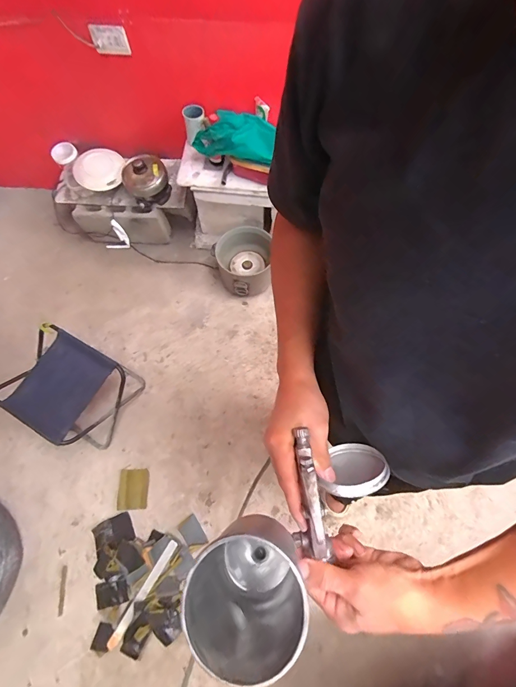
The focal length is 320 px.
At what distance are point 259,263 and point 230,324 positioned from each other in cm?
30.4

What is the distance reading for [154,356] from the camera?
1.391 meters

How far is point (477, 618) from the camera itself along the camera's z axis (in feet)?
0.844

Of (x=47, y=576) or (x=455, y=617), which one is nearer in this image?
(x=455, y=617)

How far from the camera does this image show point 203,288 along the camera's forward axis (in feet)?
4.992

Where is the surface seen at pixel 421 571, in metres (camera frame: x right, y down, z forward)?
(0.150, 0.209, 0.292)

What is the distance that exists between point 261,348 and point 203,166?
2.539 feet

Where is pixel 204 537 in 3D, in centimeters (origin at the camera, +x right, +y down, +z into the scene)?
(-18.9, 69.2, 114.0)

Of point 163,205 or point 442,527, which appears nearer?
point 442,527

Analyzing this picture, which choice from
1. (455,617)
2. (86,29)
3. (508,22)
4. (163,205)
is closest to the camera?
(508,22)

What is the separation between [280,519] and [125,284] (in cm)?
121.9

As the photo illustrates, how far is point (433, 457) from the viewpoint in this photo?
305 millimetres

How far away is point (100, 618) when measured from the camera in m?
1.049

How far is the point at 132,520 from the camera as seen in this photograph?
114.7 centimetres

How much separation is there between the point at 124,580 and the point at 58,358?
0.780 metres

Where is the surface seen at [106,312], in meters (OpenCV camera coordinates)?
(-0.703, -0.144, 1.478)

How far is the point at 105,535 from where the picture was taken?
3.715 feet

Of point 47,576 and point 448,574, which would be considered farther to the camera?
point 47,576

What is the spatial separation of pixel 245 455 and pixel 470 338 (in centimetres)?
116.4

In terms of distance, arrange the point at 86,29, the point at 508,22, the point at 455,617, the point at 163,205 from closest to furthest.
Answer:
the point at 508,22
the point at 455,617
the point at 86,29
the point at 163,205

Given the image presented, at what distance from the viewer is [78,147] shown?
4.718 ft

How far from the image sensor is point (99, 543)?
3.696 ft

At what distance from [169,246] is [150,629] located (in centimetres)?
152.5
